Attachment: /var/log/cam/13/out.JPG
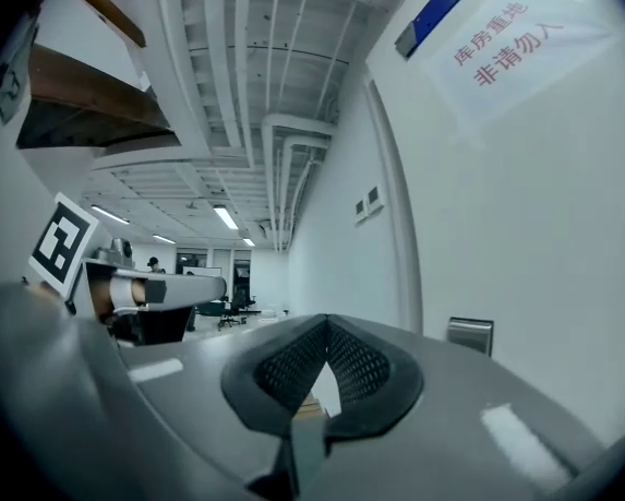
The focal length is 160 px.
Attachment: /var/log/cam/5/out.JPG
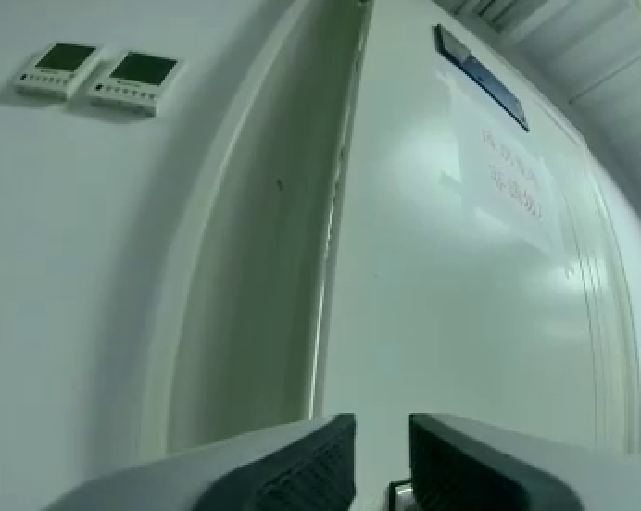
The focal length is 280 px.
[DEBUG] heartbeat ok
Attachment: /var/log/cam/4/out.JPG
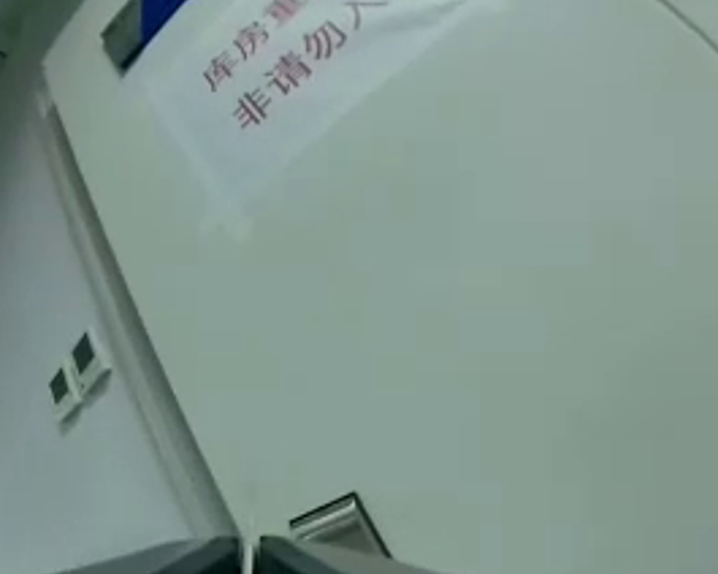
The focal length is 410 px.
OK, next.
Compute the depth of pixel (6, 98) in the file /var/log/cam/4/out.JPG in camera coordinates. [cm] 79.1
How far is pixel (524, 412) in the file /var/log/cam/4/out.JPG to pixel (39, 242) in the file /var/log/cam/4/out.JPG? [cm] 81.6
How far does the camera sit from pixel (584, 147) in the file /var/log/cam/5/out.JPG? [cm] 75.8
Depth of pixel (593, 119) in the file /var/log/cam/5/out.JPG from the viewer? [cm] 104.7
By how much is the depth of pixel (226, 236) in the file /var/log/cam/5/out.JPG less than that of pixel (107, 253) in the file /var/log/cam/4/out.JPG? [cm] 28.7
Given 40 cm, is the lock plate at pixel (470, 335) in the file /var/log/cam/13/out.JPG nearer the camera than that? Yes.
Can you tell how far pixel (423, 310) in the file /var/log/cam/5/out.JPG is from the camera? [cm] 20.7
